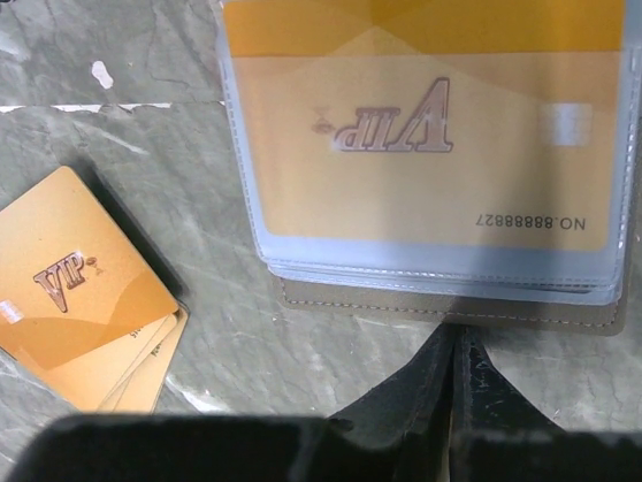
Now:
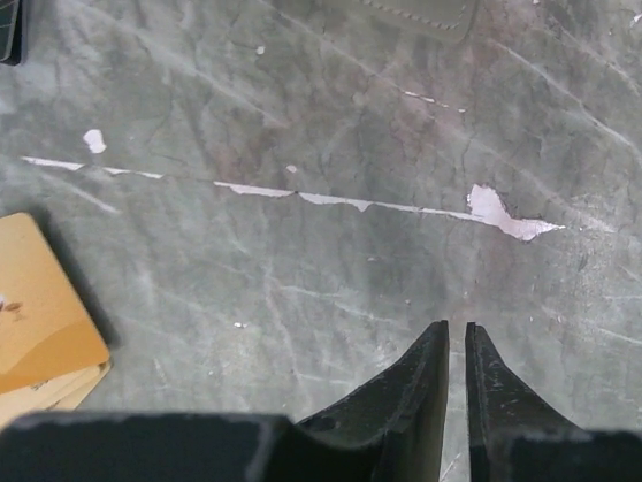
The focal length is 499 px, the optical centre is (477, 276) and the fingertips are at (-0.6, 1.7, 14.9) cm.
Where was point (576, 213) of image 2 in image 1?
out of view
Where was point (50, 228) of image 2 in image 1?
[98, 178]
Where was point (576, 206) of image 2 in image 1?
out of view
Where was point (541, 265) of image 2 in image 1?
out of view
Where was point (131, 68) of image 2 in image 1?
out of view
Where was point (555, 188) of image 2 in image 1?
out of view
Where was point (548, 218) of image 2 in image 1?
out of view
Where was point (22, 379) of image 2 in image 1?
[121, 327]
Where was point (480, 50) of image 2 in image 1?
out of view
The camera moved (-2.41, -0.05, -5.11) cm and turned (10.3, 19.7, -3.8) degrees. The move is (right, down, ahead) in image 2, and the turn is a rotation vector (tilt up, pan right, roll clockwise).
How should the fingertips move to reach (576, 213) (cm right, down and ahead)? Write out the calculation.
Same point in image 1: out of view, so can't triangulate
Depth by eye ≈ 17.4 cm
Right of the camera = (x - centre x) × depth / focal length = (576 - 477) × 17.4 / 499 = 3.5 cm
Down from the camera = (y - centre y) × depth / focal length = (213 - 276) × 17.4 / 499 = -2.2 cm
Offset = (right, down, depth) - fingertips = (3.5, -2.2, 17.4) - (-0.6, 1.7, 14.9) = (4.1, -3.9, 2.5) cm
Between the fingers? no
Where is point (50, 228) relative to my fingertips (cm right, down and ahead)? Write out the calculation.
Same point in image 1: (98, 178)
Lens distortion: small
With the camera's turn undone = (98, 178) rotated by (-10.3, -19.7, 3.8) degrees = (-257, 205)
Parallax in x = -257 - 50 = -307 px
Pixels from centre = -257 - 477 = -734 px
Depth = (focal length × move right - pixels from centre × move ahead) / parallax = (499 × (-2.41) - (-734) × (-5.11)) / (-307) = (-1202.59 - 3750.74) / (-307) = -4953.33 / (-307) = 16.1 cm
Right of the camera ≈ -14.0 cm
Down from the camera ≈ -1.6 cm
Offset = (right, down, depth) - fingertips = (-14.0, -1.6, 16.1) - (-0.6, 1.7, 14.9) = (-13.4, -3.3, 1.2) cm
Between the fingers? no
